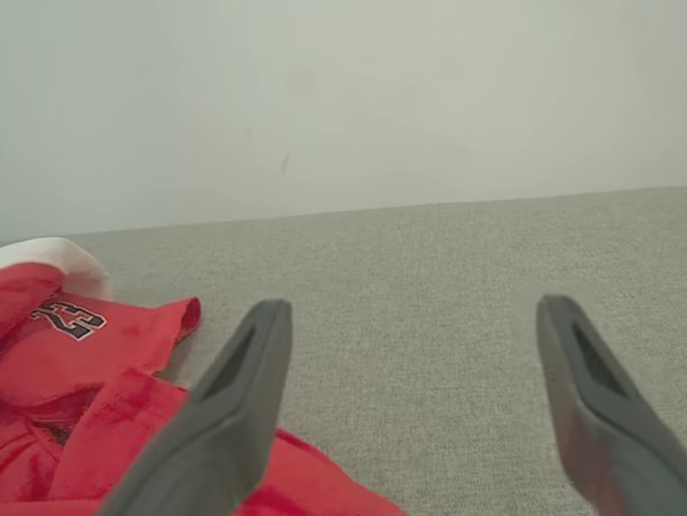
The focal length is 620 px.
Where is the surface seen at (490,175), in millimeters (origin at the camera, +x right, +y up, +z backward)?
(158, 90, -653)

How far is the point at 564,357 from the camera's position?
0.09 meters

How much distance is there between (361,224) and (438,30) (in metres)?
0.25

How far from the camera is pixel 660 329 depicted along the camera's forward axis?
0.30 meters

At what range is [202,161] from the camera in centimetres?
68.8

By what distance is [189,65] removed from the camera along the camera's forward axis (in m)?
0.65

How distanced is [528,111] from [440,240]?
27.2cm

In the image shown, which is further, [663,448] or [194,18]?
[194,18]

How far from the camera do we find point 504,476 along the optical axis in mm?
233

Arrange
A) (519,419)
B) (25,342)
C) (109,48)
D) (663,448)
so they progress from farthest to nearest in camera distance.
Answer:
1. (109,48)
2. (25,342)
3. (519,419)
4. (663,448)

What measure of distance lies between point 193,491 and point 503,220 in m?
0.40

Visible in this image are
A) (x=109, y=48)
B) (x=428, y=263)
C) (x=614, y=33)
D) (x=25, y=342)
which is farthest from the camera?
(x=109, y=48)

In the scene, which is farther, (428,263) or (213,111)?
(213,111)

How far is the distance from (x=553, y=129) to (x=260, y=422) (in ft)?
1.97

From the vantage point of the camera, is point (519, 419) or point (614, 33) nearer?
point (519, 419)

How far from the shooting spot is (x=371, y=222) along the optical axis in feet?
1.54

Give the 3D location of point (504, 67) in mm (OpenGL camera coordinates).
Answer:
(161, 191, -610)

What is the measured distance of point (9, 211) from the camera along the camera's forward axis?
735mm

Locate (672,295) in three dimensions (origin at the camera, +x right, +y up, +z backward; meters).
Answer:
(0.184, -0.020, -0.322)

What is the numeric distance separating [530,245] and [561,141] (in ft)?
0.91

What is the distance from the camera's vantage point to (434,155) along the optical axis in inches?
25.71

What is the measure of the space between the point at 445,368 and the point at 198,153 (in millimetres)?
468

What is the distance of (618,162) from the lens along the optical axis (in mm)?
629
